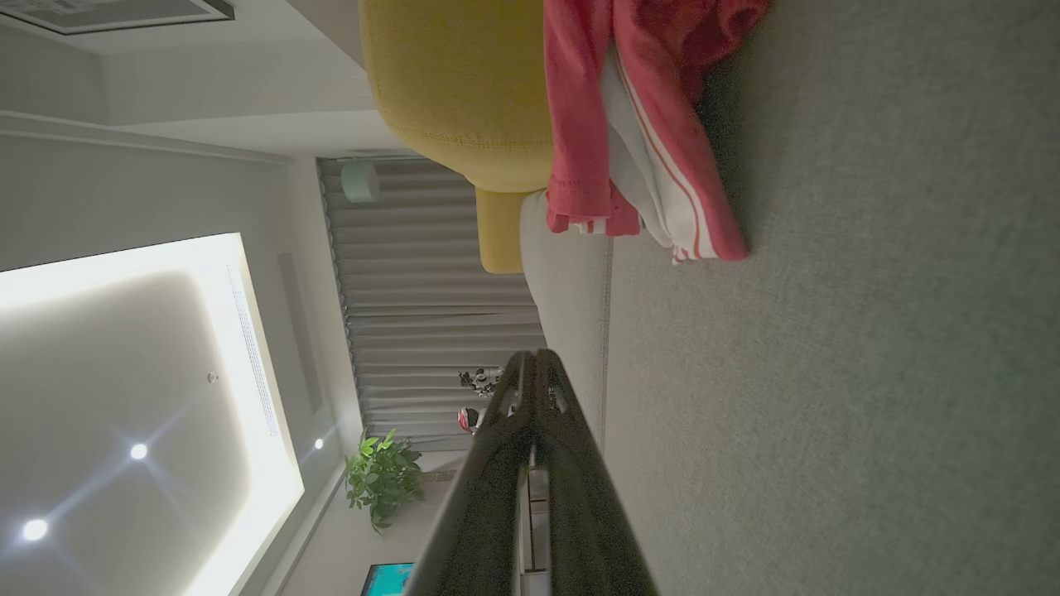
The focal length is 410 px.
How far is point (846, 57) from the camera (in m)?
0.13
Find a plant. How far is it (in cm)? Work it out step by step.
Location: (381, 468)
Edge pixels: (350, 504), (413, 450)
Span in the image = sqrt((413 - 350)^2 + (504 - 450)^2) = 83 px
Physical span ≈ 69.0 cm
Distance = focal length * physical span / span in the image = 410 * 69.0 / 83 = 340.8 cm
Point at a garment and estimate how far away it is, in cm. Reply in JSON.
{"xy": [675, 36], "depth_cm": 16.6}
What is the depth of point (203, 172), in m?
2.51
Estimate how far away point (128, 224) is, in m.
2.00
